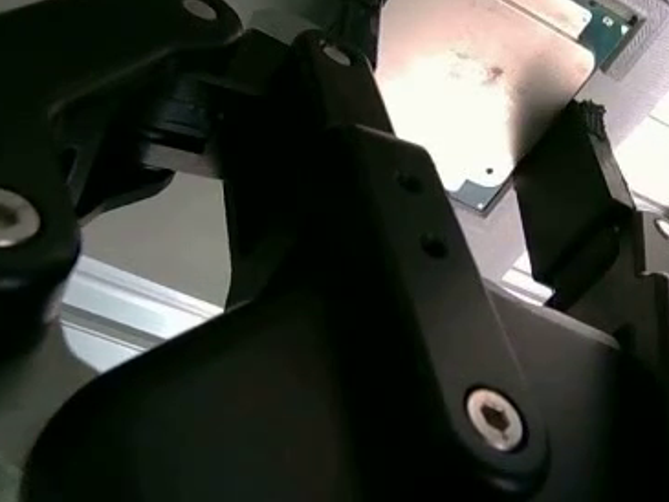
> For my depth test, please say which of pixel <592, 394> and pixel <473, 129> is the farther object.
pixel <473, 129>
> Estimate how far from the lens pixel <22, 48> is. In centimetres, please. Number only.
8.6
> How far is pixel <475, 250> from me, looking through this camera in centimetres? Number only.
18.8
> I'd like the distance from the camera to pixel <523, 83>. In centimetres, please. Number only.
14.6
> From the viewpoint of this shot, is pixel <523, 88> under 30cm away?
yes
